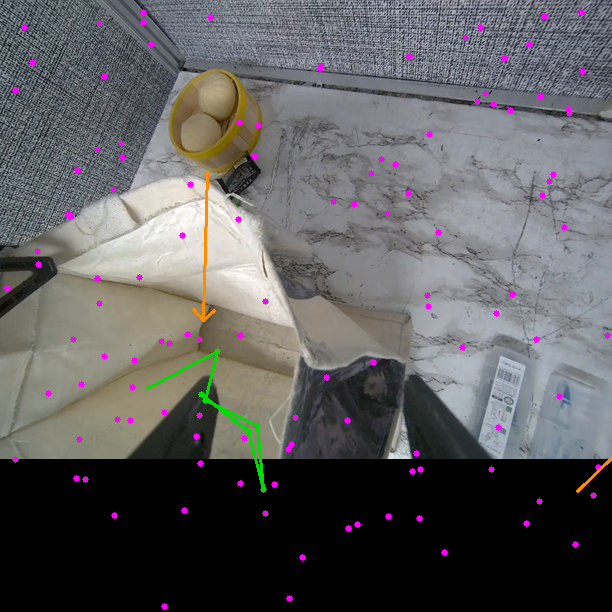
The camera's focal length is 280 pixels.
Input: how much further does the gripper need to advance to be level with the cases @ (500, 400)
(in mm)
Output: 144 millimeters
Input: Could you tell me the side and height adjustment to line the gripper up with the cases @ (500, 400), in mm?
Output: 214 millimeters right, 204 millimeters down
